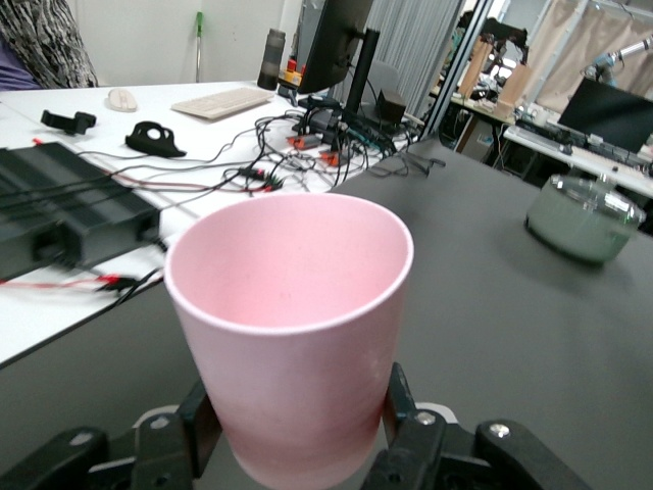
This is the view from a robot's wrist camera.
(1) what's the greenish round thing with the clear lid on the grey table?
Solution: it looks like a small pot with a glass lid.
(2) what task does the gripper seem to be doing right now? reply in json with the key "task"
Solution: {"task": "holding or grasping a pink cup"}
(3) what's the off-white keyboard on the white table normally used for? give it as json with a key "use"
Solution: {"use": "typing on a computer"}
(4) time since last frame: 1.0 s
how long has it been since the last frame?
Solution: it's been 1.0 s since the last frame.
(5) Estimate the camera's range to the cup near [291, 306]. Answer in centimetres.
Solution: 15.8
